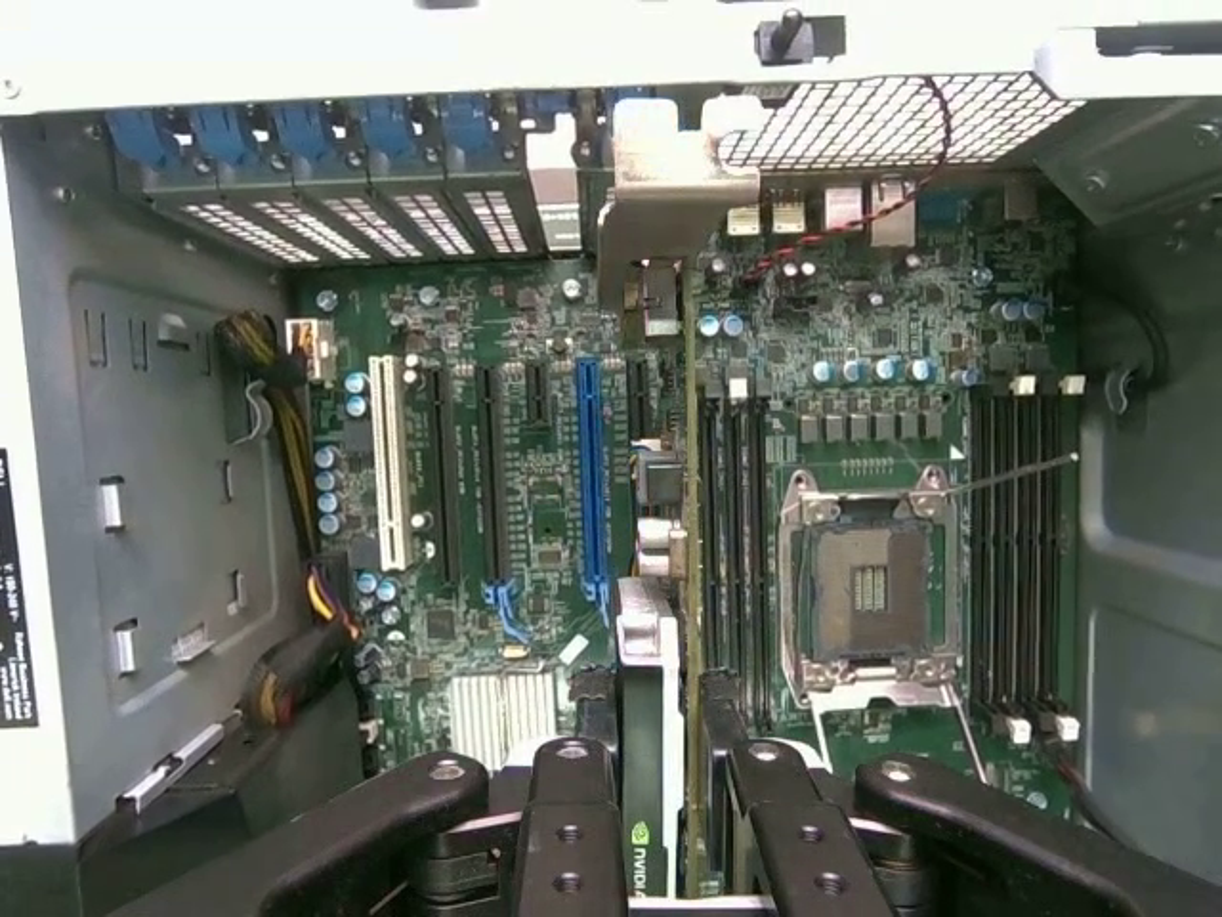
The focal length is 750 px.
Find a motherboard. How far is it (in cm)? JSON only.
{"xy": [506, 430], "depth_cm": 31.2}
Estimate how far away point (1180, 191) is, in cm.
22.4
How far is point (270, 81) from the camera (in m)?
0.156
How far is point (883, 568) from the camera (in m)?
0.317
